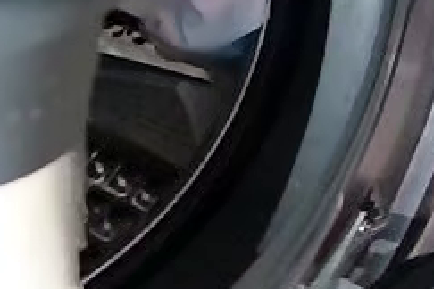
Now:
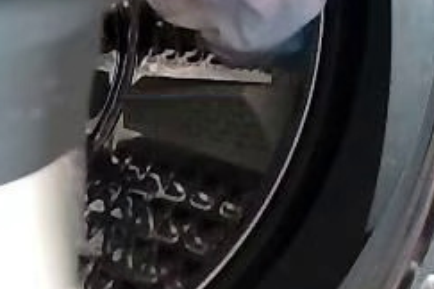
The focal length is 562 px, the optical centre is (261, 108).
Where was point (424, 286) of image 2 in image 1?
out of view
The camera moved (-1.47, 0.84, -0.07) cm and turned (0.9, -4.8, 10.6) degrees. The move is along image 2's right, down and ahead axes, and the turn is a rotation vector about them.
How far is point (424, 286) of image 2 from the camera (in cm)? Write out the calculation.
Same point in image 1: out of view, so can't triangulate
Depth ~ 24.6 cm
